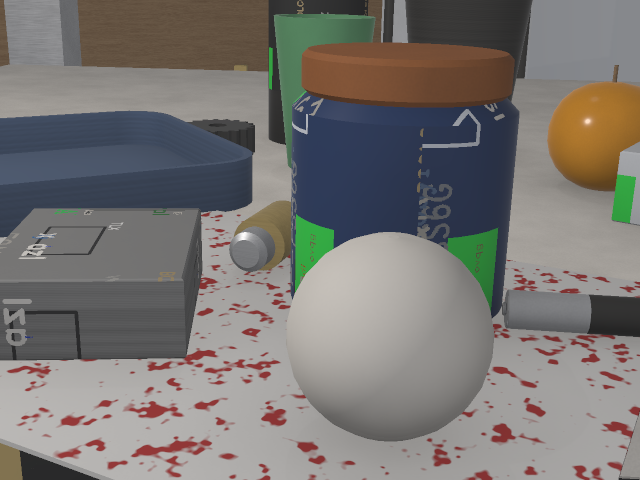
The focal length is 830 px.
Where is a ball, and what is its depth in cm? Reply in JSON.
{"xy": [390, 336], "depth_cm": 20.1}
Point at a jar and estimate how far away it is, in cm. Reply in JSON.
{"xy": [405, 152], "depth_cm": 26.4}
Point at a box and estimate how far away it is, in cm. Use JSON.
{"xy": [100, 284], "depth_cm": 26.6}
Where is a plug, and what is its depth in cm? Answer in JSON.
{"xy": [263, 238], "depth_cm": 34.5}
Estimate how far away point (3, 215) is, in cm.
39.6
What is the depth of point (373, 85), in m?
0.26
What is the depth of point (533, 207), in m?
0.47
